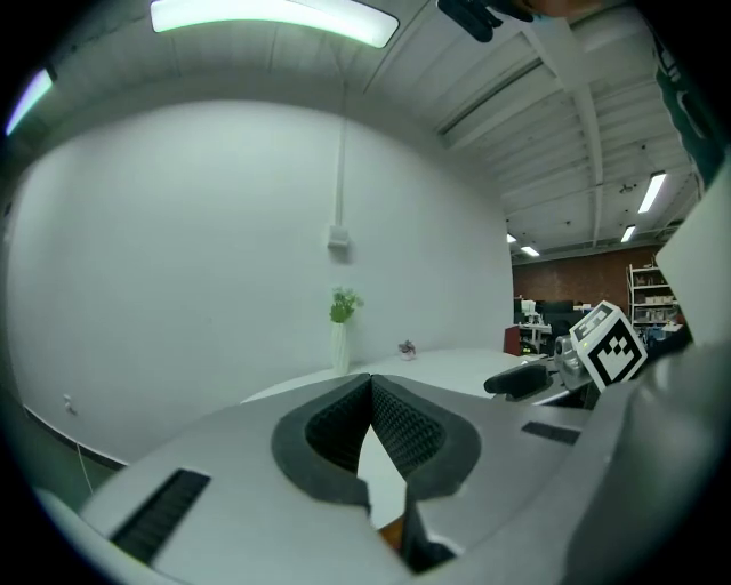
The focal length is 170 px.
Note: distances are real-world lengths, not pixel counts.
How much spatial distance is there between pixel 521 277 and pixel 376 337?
5.90 m

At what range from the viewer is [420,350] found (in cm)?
95.7

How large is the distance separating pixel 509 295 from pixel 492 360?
1308 millimetres

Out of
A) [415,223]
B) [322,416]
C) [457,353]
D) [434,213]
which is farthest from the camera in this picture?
[434,213]

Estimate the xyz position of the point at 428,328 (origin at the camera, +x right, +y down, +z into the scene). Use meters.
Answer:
(0.360, 0.227, 0.988)

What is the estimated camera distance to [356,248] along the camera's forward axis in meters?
0.81

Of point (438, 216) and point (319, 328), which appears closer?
point (319, 328)

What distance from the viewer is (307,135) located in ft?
2.33

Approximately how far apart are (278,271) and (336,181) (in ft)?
1.74

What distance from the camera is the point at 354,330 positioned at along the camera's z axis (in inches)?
30.88

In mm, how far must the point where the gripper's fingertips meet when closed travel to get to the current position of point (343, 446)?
52

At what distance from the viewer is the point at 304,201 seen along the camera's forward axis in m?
0.70

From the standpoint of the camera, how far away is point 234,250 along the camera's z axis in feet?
1.90

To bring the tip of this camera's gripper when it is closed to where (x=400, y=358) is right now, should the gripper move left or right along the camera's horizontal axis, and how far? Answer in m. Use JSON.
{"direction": "right", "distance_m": 0.148}

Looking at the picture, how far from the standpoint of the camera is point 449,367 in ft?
2.24

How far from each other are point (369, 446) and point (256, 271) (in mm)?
687

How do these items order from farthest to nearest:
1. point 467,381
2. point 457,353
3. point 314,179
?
point 457,353 → point 314,179 → point 467,381

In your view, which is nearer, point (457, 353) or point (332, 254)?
point (332, 254)

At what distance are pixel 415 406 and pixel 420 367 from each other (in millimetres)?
735

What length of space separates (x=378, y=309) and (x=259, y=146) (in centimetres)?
100.5

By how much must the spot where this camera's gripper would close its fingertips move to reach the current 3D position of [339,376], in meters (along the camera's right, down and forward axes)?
(-0.122, 0.285, 0.522)

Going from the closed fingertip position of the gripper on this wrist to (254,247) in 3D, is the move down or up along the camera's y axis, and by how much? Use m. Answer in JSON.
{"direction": "up", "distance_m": 0.229}

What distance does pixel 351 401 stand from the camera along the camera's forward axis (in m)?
0.08

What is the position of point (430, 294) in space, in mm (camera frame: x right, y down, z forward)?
(369, 22, 1003)

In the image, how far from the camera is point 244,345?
1.901 feet

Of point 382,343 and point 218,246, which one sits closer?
point 218,246

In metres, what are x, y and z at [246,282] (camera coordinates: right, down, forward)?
(-0.482, -0.031, 0.596)
